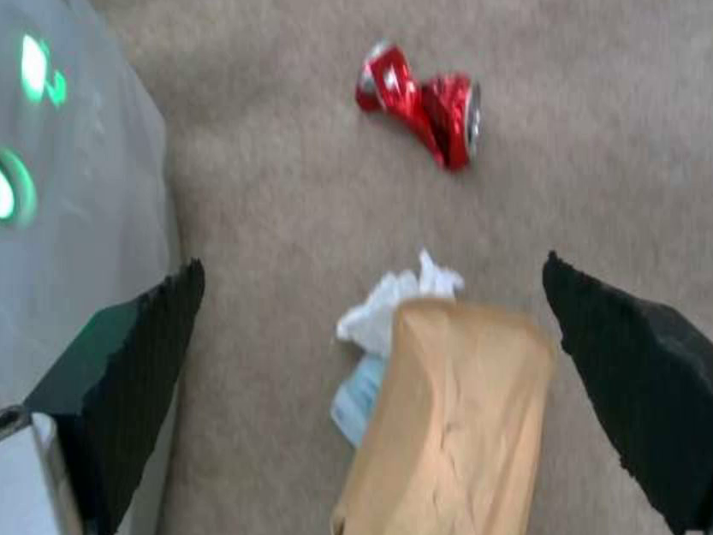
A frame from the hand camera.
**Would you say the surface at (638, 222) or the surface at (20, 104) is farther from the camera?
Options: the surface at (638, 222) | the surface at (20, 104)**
the surface at (638, 222)

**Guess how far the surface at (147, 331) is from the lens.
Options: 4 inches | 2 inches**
4 inches

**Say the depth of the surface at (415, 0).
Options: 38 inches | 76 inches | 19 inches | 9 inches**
19 inches

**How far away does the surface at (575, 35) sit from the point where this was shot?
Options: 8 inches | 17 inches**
17 inches

